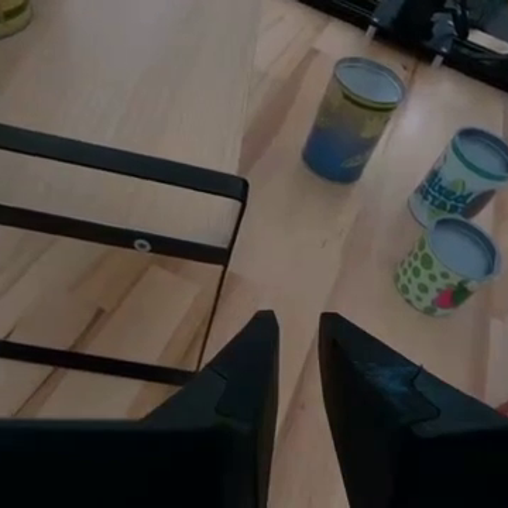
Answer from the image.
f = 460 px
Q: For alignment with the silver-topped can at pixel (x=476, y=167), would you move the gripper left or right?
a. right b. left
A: a. right
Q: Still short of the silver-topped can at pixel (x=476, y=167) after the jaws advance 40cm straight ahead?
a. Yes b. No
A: b. No
